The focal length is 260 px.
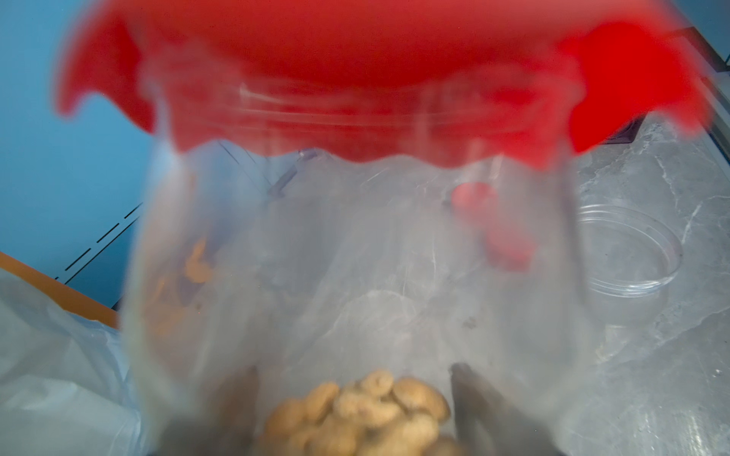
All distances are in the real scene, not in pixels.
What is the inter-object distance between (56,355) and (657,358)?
16.28 inches

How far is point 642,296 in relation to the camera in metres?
0.251

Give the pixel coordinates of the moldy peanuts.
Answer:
(364, 411)

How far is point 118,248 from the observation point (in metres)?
0.383

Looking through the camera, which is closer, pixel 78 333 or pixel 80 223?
pixel 78 333

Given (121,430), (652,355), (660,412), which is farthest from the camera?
(652,355)

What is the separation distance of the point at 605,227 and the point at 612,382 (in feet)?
0.562

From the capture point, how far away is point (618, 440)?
19.7 centimetres

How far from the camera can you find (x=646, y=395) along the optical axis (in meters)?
0.207

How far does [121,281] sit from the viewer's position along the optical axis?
0.388 metres

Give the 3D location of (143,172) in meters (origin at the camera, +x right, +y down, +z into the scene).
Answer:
(-0.338, -0.076, 0.404)

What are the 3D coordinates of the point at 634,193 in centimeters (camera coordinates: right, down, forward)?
(35.0, -3.6, 32.2)

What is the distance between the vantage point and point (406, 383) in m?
0.073

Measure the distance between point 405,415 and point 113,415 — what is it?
15.2 cm

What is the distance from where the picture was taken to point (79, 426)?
0.368 ft

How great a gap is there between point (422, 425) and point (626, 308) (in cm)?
30.6

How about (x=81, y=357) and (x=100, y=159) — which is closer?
(x=81, y=357)

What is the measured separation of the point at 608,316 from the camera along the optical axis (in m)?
0.249
